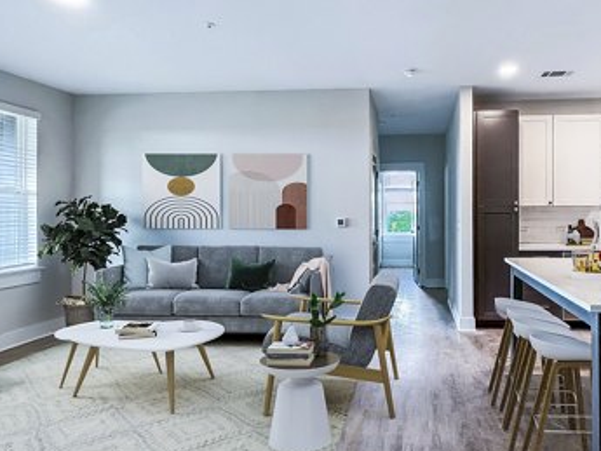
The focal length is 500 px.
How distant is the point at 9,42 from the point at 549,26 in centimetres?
422

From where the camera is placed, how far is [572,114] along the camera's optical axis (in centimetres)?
543

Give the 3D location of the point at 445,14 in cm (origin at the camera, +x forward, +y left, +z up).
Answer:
(332, -100, 146)

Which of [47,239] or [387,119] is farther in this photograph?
[387,119]

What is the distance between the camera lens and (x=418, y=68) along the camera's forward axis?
463 centimetres

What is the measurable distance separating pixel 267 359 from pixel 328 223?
9.52ft

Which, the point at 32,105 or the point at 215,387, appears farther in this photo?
the point at 32,105

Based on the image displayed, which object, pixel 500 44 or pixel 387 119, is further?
pixel 387 119

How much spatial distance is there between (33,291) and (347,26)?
13.7 ft

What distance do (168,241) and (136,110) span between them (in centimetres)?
152

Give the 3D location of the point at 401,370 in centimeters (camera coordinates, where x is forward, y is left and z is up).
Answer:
(399, -82, -115)

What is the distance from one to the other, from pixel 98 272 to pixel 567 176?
16.5 feet

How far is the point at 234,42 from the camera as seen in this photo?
4146 millimetres

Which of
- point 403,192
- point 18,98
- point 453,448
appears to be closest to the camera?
point 453,448

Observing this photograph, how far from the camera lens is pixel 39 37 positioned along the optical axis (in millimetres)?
4263

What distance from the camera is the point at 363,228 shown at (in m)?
5.53

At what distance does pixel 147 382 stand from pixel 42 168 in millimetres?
2982

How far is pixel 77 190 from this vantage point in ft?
20.6

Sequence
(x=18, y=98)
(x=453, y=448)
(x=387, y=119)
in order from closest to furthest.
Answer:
(x=453, y=448), (x=18, y=98), (x=387, y=119)

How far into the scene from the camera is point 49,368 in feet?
14.9

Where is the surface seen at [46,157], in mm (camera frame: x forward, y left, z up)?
(5877, 2639, 735)

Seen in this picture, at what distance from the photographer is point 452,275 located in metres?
6.47

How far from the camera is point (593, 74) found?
444 cm
